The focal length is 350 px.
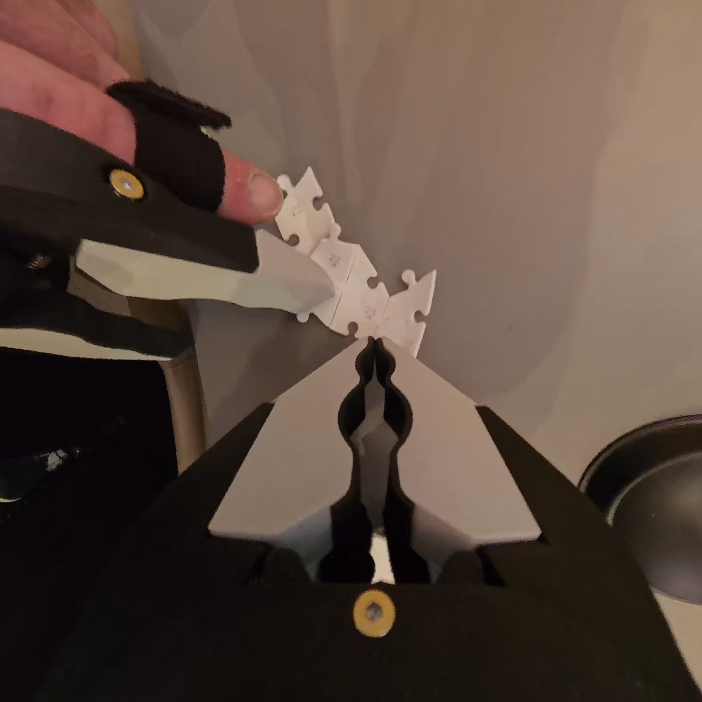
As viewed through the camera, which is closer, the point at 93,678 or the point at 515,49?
the point at 93,678

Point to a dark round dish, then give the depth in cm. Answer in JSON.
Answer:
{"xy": [699, 511], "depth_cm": 12.4}

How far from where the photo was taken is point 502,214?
0.138 m

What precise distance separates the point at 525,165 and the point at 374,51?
0.237 feet

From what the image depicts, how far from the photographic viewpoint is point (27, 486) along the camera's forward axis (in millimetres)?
172

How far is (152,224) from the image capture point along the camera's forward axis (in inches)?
3.18

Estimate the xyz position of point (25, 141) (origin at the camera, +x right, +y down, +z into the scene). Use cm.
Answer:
(-5.6, -3.6, 6.7)

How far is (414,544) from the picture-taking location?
0.071 meters

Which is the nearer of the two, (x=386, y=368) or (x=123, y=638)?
(x=123, y=638)

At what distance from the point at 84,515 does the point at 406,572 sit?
181 millimetres

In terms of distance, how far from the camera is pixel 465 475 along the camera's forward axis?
0.072m

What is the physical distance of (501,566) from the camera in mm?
55

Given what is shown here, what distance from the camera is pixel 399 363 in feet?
0.370

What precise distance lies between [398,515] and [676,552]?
0.147m

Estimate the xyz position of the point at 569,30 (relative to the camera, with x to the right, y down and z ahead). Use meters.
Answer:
(0.074, -0.106, 0.119)

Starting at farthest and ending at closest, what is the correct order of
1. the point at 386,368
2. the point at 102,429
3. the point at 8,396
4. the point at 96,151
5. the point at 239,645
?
the point at 102,429
the point at 8,396
the point at 386,368
the point at 96,151
the point at 239,645

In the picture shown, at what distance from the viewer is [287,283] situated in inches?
4.79

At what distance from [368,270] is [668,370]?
0.422 ft
